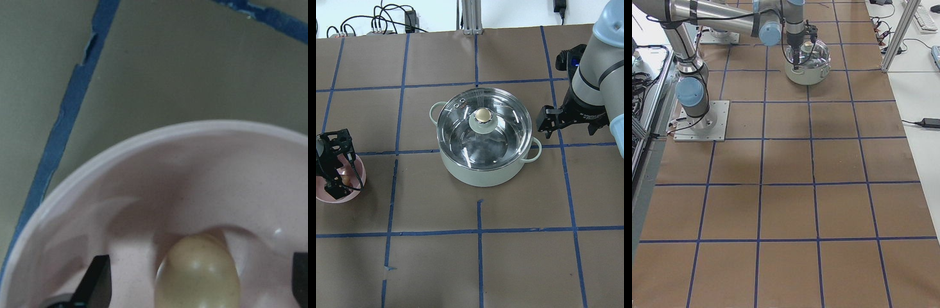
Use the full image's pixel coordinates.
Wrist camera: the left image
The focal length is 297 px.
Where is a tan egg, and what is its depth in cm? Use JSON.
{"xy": [196, 273], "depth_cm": 14.0}
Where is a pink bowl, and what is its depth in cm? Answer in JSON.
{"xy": [226, 160], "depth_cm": 15.9}
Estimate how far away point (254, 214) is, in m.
0.165
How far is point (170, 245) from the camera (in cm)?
16.5
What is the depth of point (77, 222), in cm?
15.9
